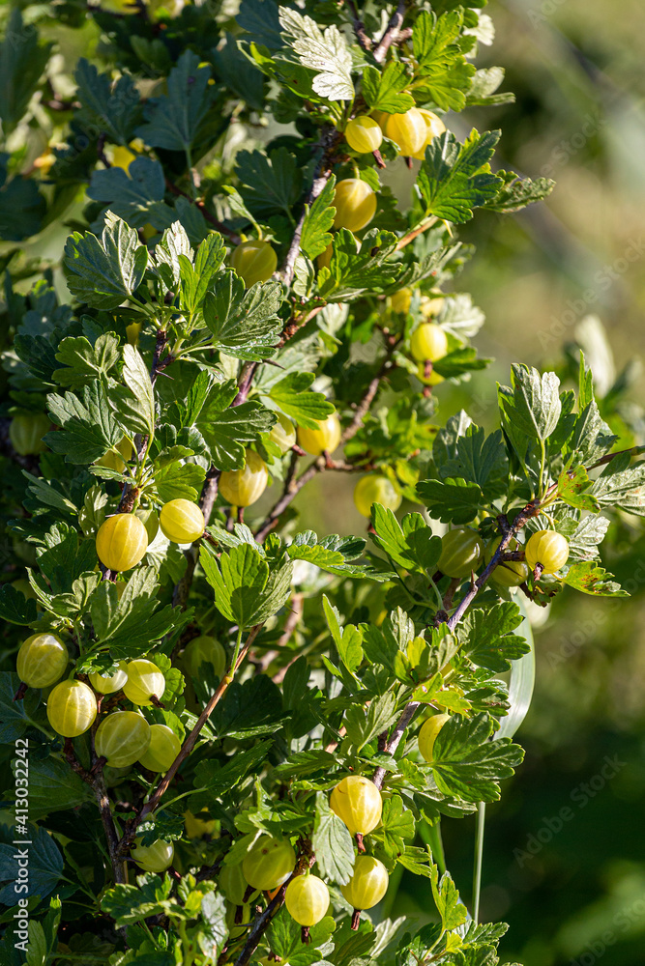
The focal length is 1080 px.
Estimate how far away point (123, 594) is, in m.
0.31
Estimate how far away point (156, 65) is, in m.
0.47
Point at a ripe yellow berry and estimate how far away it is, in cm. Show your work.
Location: (357, 804)
Edge pixels: (345, 778), (368, 832)
Size in the image = √((368 - 345)² + (832 - 778)²) = 59 px
True size ≈ 1.6 cm
Depth = focal length × true size / size in the image = 1080 × 1.6 / 59 = 29.3 cm
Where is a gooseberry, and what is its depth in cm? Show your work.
Location: (42, 660)
Edge pixels: (27, 686), (55, 635)
Size in the image = √((55 - 27)² + (686 - 635)²) = 58 px
True size ≈ 1.7 cm
Depth = focal length × true size / size in the image = 1080 × 1.7 / 58 = 31.7 cm
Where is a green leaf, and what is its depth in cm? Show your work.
Location: (441, 60)
Edge pixels: (431, 14), (449, 109)
Size in the image = √((449 - 431)² + (109 - 14)²) = 97 px
True size ≈ 3.3 cm
Depth = focal length × true size / size in the image = 1080 × 3.3 / 97 = 36.7 cm
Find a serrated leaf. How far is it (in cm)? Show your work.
Location: (105, 264)
Edge pixels: (83, 301), (127, 225)
Size in the image = √((127 - 83)² + (301 - 225)²) = 88 px
True size ≈ 2.7 cm
Depth = focal length × true size / size in the image = 1080 × 2.7 / 88 = 33.1 cm
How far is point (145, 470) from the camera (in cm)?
32.7
